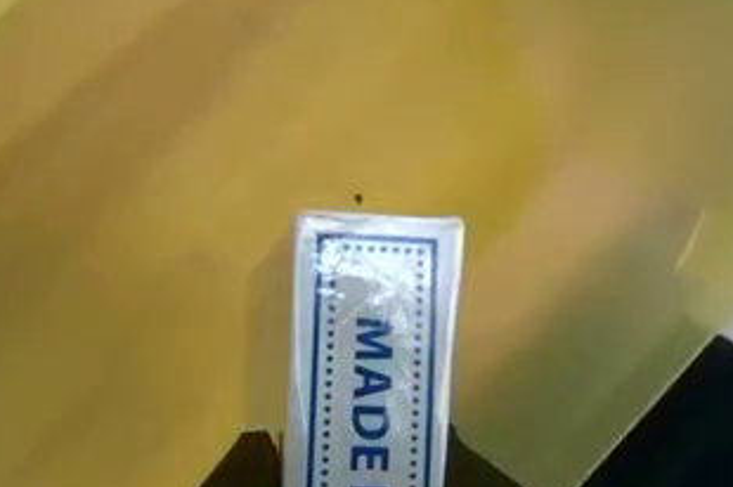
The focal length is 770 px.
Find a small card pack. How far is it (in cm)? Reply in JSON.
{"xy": [381, 473], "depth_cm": 7.9}
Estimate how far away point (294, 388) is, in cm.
8.0
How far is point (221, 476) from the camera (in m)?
0.09
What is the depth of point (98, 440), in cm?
19.0
